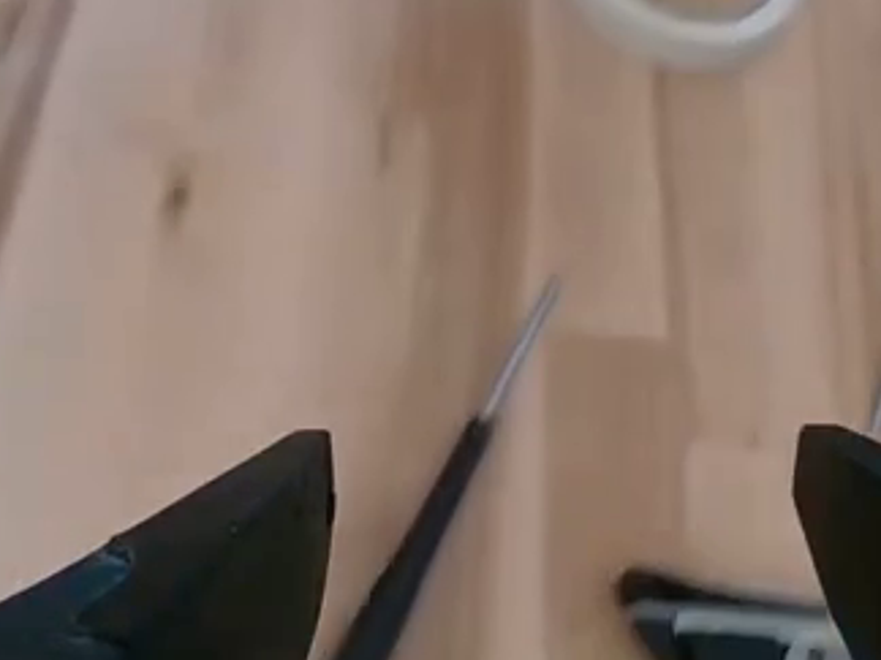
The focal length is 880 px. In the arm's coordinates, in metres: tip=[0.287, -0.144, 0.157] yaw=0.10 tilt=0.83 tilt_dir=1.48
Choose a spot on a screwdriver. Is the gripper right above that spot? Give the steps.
Screwdriver: pixel (422, 558)
Going straight down, the gripper lands at: (409, 634)
Gap right in the image ≈ 0.002 m
Gap up in the image ≈ 0.020 m
Image right, in the arm's axes = (cos(yaw), sin(yaw)) = (cos(0.10), sin(0.10)) = (0.995, 0.100)
Image up, in the arm's axes = (-sin(yaw), cos(yaw)) = (-0.100, 0.995)
Move = gap right × image right + gap up × image up = 0.002 × (0.995, 0.100) + 0.020 × (-0.100, 0.995) = (0.000, 0.020) m
New position = tip + move = (0.287, -0.144) + (0.000, 0.020) = (0.287, -0.124) m
Distance to move = √(0.000² + 0.020²) = 0.02000 m
Lined up (within 0.02 m)? 0.02000 ≥ 0.02, so no
